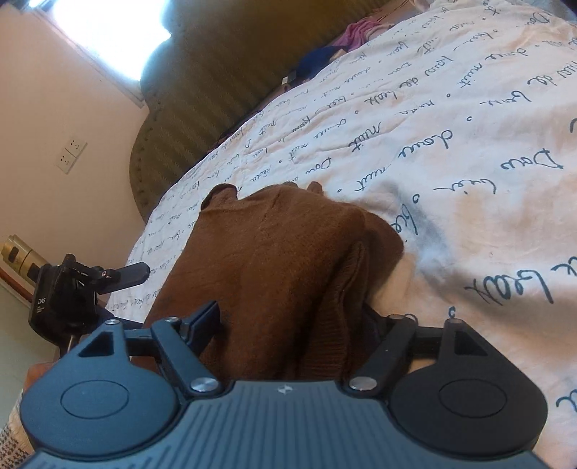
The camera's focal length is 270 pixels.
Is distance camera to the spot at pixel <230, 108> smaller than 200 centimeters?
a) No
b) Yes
b
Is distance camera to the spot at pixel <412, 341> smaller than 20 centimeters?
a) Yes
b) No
a
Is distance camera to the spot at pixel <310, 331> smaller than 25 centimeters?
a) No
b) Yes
b
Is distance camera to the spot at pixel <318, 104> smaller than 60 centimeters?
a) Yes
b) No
a
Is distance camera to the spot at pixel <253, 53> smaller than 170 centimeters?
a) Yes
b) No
a
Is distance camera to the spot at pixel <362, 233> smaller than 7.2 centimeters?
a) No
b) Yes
a
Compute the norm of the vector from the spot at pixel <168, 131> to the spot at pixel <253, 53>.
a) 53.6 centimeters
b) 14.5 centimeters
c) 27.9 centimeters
a
